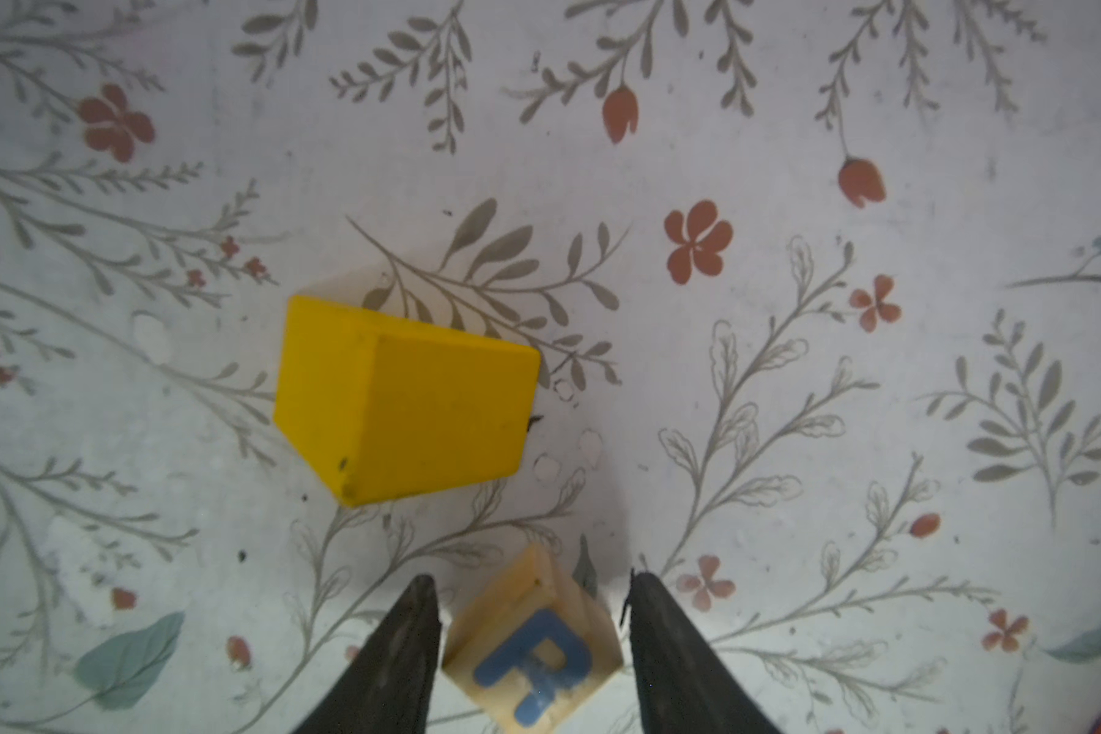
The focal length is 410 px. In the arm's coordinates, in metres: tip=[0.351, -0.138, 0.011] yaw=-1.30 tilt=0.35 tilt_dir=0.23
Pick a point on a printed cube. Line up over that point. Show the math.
Printed cube: at (535, 641)
Going straight down, the gripper lands at: (535, 601)
Error right in the picture: about 0.000 m
Error up in the picture: about 0.001 m
Picture right, in the arm's axes = (cos(yaw), sin(yaw)) = (cos(-1.30), sin(-1.30)) = (0.267, -0.964)
Picture up, in the arm's axes = (-sin(yaw), cos(yaw)) = (0.964, 0.267)
Move = error right * picture right + error up * picture up = 0.000 * (0.267, -0.964) + 0.001 * (0.964, 0.267) = (0.001, 0.000) m
New position = tip + move = (0.351, -0.138) + (0.001, 0.000) = (0.352, -0.138) m
Length of the move = sqrt(0.001^2 + 0.000^2) = 0.001 m
Lined up before the move (within 0.02 m)? 0.001 < 0.02, so yes
